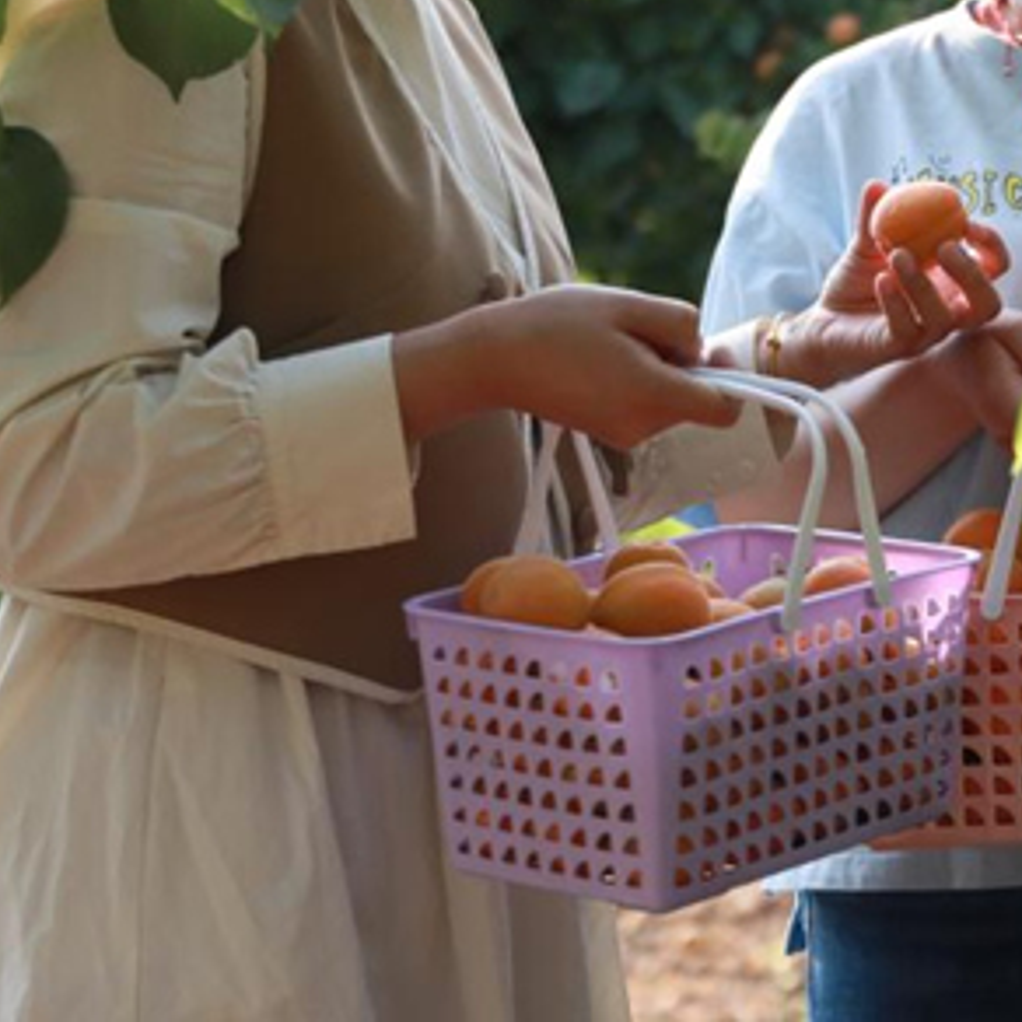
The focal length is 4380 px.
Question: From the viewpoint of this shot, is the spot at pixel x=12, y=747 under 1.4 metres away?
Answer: no

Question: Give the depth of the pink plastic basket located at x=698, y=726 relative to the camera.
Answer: roughly 2.10 metres

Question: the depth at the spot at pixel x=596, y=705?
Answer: roughly 2.10 metres

